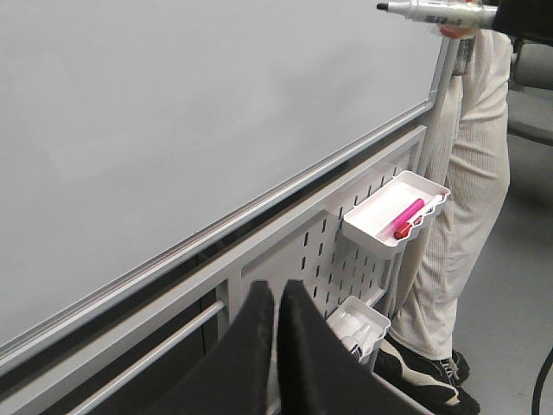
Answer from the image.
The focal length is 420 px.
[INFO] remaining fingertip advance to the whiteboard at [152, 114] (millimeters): 186
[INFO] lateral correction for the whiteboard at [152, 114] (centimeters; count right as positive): -8
